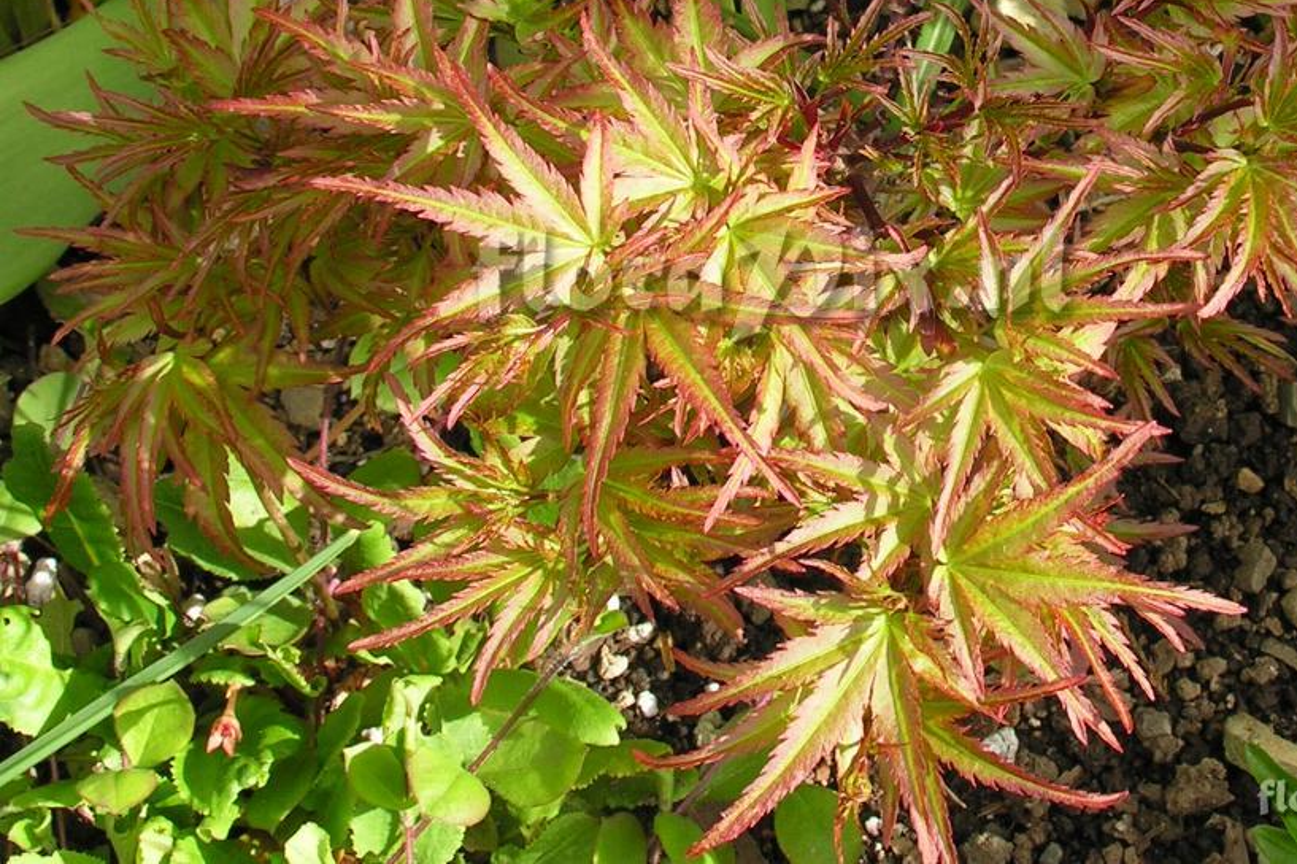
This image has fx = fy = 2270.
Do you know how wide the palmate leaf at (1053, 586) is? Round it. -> Close to 2 in.
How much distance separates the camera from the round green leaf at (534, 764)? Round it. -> 17 in.
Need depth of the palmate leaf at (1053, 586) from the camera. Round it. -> The camera is 14 in from the palmate leaf at (1053, 586).
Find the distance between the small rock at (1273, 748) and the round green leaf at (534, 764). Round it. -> Close to 6 in.
